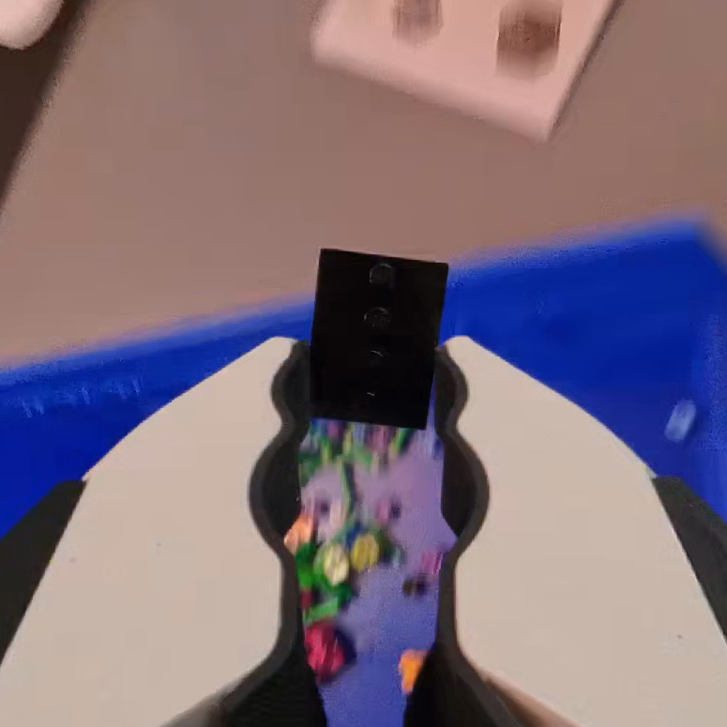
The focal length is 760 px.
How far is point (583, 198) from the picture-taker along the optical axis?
280 millimetres

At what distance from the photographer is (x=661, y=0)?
27.8 centimetres

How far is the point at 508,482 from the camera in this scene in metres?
0.092

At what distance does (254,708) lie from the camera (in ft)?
0.220
